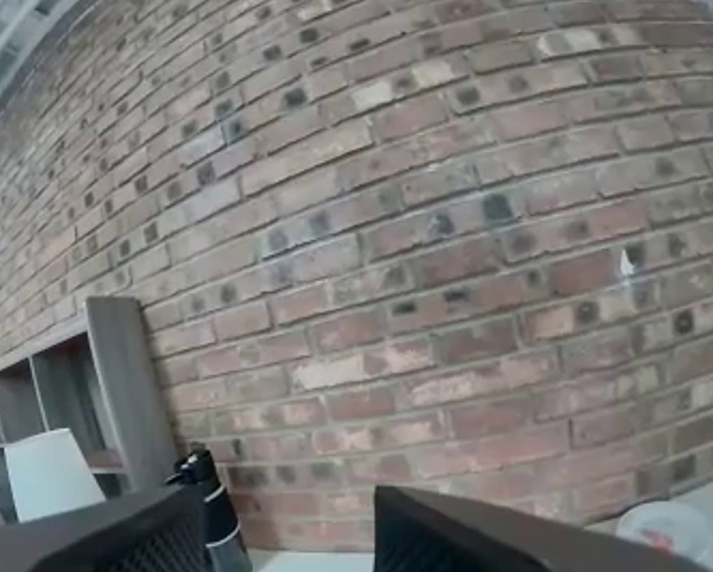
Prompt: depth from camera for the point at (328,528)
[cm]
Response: 49.0 centimetres

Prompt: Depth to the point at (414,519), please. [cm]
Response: 7.4 centimetres

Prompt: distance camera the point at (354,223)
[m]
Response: 0.509 metres

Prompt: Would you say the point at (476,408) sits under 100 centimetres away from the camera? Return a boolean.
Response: True

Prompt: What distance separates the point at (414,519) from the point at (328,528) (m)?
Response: 0.562 metres

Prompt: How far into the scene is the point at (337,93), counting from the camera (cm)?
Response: 52.5 centimetres

